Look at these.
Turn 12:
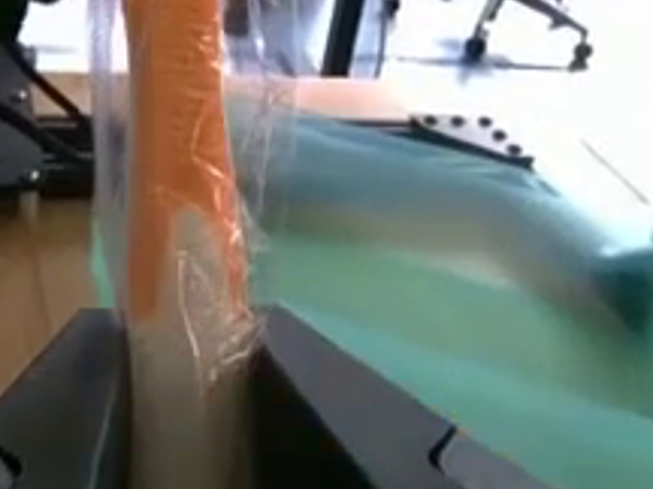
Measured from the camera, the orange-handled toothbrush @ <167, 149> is 9.5 cm away.
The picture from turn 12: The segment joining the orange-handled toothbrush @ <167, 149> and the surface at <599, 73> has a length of 356.8 cm.
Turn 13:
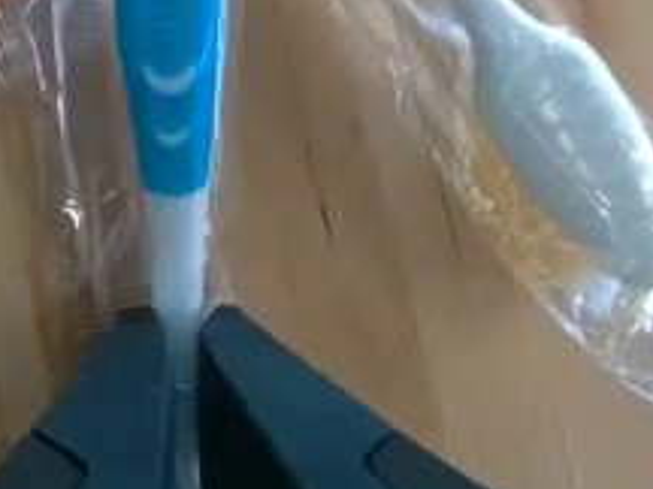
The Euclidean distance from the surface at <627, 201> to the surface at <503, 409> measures 2.7 cm.
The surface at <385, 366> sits 11.8 cm from the camera.
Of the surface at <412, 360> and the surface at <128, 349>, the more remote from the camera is the surface at <412, 360>.
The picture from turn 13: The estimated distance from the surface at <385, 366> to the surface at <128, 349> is 3.6 cm.
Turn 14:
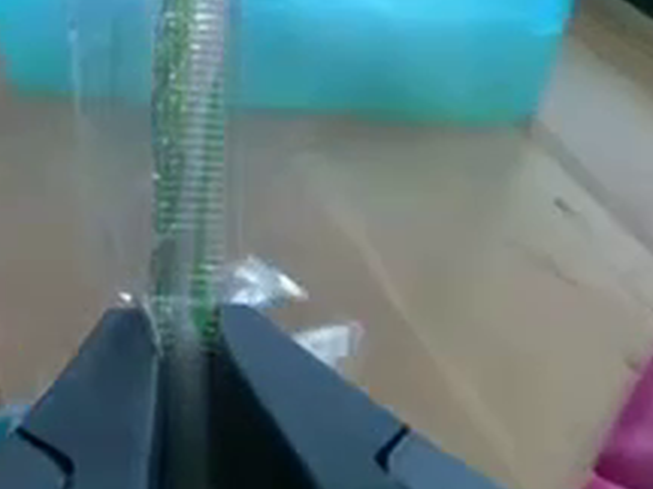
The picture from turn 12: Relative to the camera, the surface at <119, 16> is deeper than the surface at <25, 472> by 3.7 cm.
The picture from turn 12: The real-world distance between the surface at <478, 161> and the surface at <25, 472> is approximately 53.1 cm.
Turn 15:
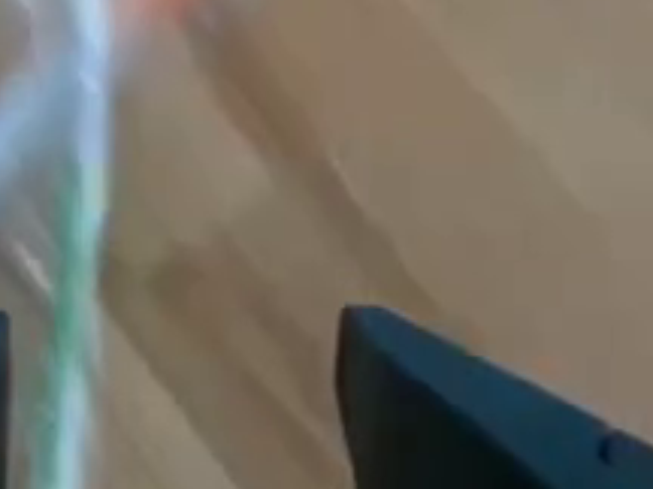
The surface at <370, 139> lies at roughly 20.6 cm from the camera.
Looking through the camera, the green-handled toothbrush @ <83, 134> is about 19.3 cm away.
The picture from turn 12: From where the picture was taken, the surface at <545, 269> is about 56.7 cm away.
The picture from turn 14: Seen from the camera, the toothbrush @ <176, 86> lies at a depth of 9.9 cm.
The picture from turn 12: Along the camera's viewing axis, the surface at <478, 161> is 58.2 cm out.
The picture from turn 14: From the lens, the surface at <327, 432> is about 7.6 cm away.
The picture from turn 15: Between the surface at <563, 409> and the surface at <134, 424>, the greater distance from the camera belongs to the surface at <134, 424>.
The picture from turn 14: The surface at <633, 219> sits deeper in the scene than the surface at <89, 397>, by 29.7 cm.
